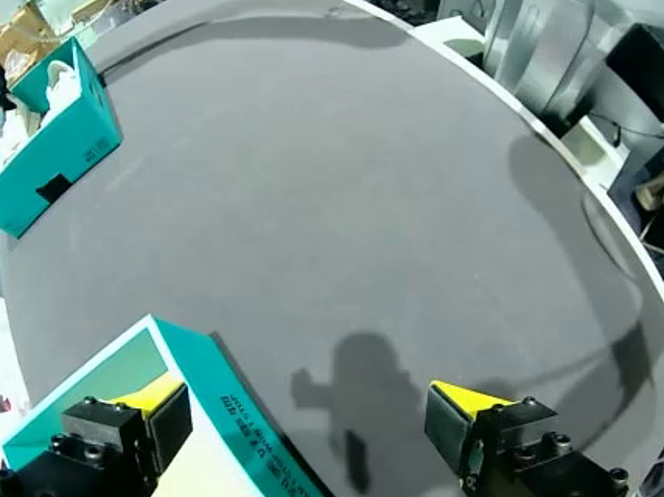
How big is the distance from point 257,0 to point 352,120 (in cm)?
53.9

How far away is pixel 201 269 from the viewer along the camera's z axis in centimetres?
39.7

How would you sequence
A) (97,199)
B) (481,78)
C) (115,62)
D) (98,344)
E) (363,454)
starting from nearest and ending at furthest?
1. (363,454)
2. (98,344)
3. (97,199)
4. (481,78)
5. (115,62)

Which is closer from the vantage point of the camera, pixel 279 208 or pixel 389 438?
pixel 389 438

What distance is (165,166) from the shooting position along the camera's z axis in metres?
0.461

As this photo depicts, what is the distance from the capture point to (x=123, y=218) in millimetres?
430

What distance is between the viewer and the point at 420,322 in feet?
1.207

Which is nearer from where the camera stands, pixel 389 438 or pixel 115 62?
pixel 389 438

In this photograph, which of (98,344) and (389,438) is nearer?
(389,438)

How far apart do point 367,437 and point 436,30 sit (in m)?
1.234

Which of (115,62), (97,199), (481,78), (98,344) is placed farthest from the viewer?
(115,62)

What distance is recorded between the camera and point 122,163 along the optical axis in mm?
470

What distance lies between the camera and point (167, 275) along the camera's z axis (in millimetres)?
395

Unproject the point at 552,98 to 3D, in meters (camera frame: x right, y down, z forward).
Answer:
(0.616, -0.427, 0.694)

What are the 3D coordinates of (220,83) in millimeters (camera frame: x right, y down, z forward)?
(-203, -310, 530)

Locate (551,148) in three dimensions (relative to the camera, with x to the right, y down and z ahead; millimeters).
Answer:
(387, -182, 468)

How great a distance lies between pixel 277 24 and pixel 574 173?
673mm

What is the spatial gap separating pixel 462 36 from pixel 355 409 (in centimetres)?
122.2

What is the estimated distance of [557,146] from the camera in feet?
1.541

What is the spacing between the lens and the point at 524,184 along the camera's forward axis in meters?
0.438

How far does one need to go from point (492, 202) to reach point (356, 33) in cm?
45.0

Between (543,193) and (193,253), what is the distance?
52.1 cm

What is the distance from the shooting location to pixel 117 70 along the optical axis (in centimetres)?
58.7
